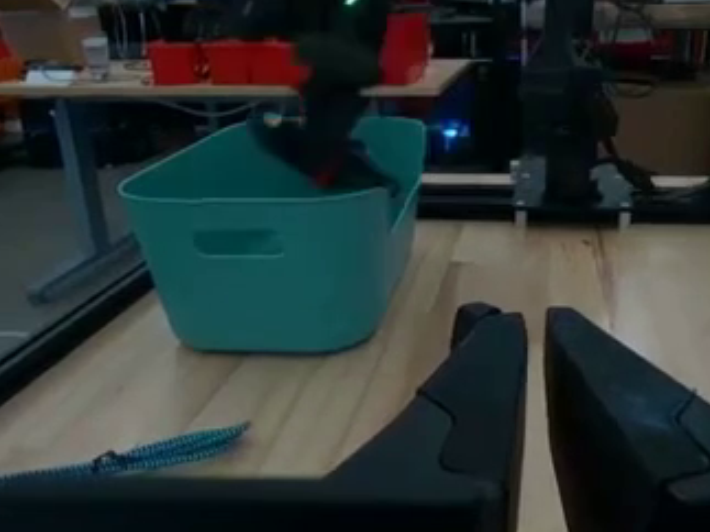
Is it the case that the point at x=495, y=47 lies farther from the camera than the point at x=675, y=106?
yes
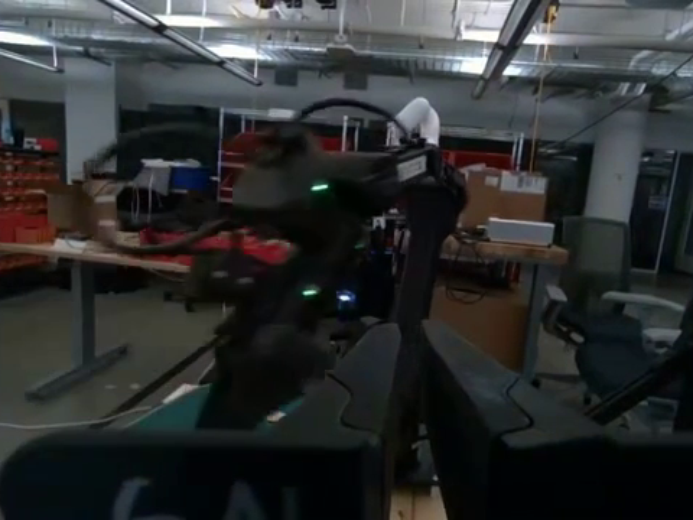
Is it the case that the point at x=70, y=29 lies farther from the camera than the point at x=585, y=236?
yes
